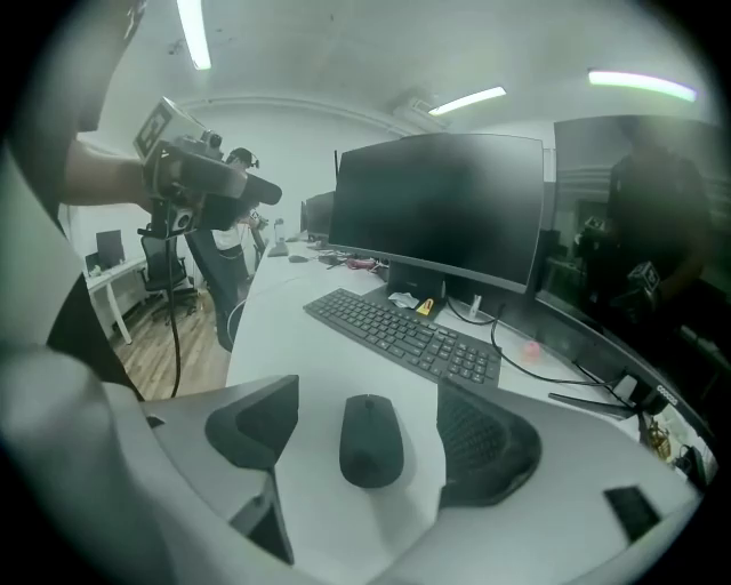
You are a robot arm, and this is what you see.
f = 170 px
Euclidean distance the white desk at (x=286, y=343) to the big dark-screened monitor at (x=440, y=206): 42 centimeters.
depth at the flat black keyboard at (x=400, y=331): 33 centimeters.
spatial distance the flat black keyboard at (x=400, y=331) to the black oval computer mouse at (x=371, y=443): 22 centimeters.
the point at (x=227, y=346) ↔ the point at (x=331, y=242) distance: 77 centimeters.
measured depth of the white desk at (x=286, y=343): 30 centimeters.
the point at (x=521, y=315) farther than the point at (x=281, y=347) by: 5 centimeters.
